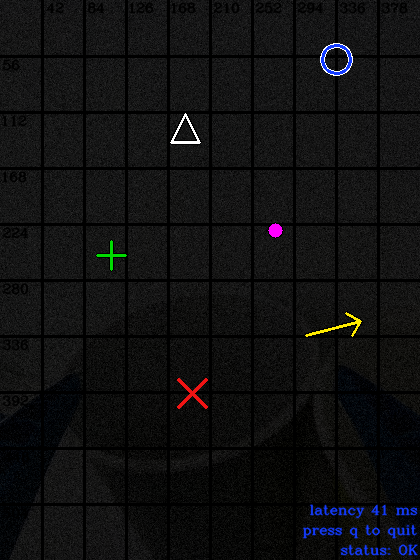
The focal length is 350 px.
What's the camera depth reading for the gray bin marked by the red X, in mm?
approximately 387 mm

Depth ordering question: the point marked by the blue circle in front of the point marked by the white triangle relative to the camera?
yes

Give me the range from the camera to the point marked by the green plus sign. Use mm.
approximately 419 mm

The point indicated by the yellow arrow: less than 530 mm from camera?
yes

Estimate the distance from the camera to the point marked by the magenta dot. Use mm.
approximately 312 mm

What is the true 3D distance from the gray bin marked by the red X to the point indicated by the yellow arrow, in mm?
approximately 194 mm

